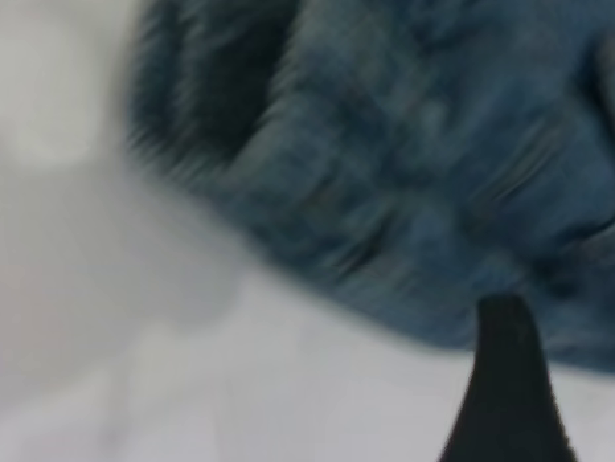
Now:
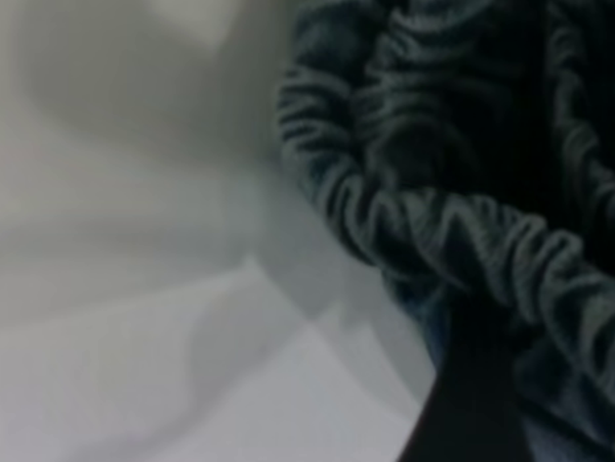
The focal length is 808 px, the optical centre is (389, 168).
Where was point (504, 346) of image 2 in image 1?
on the gripper
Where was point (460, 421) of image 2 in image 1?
on the gripper
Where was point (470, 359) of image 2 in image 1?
on the gripper
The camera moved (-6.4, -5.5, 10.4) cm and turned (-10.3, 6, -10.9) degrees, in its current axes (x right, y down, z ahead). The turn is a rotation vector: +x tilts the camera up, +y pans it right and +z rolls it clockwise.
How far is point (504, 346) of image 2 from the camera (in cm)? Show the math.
Same point in image 1: it moves with the camera, so can't triangulate
Estimated depth ≈ 10.8 cm
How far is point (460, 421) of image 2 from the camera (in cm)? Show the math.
Same point in image 1: it moves with the camera, so can't triangulate
Estimated depth ≈ 9.0 cm
